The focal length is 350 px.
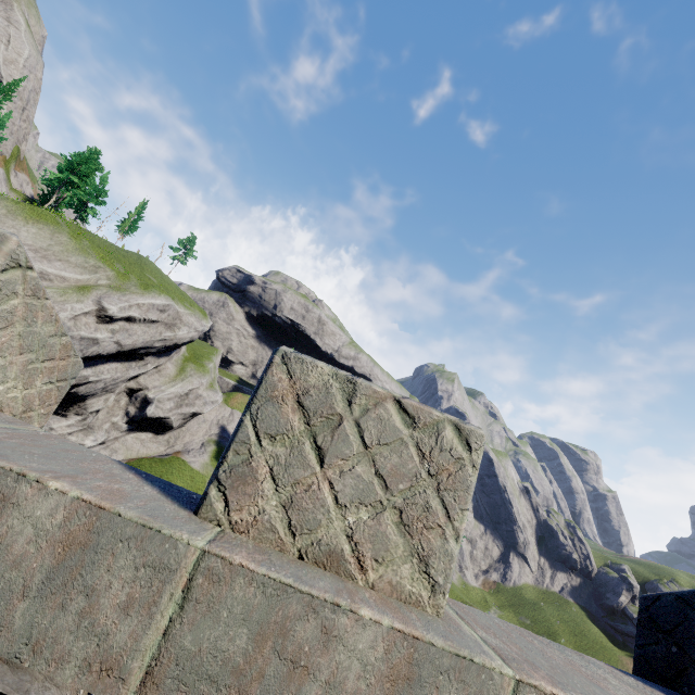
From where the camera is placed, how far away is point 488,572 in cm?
7588

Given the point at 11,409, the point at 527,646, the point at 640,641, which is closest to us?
the point at 527,646

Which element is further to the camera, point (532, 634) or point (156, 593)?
point (532, 634)

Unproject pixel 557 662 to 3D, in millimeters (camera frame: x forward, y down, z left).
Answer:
(1793, 1628, -1084)

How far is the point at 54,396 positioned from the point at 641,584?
353ft

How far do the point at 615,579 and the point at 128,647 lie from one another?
100781 millimetres

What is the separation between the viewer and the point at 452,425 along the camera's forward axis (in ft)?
6.64

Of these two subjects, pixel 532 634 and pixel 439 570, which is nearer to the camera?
pixel 439 570

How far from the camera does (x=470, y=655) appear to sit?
55.1 inches

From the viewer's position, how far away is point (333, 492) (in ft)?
6.01

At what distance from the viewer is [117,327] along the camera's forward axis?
33750 mm

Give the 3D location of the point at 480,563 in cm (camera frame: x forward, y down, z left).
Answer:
(7762, 4815, -2972)

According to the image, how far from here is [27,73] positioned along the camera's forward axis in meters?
56.4

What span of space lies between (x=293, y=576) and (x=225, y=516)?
49 cm

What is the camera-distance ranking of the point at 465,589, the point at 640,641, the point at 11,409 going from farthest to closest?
the point at 465,589
the point at 640,641
the point at 11,409

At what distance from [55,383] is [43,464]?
1.55 m

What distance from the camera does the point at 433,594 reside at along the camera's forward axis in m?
1.75

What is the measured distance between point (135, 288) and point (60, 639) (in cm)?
4071

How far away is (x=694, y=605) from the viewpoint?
2547 millimetres

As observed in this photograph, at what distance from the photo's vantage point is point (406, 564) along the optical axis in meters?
1.78

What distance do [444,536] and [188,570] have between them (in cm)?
124

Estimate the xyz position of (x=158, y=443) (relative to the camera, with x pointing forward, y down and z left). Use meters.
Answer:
(46.56, 12.88, 25.39)

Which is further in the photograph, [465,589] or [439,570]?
[465,589]
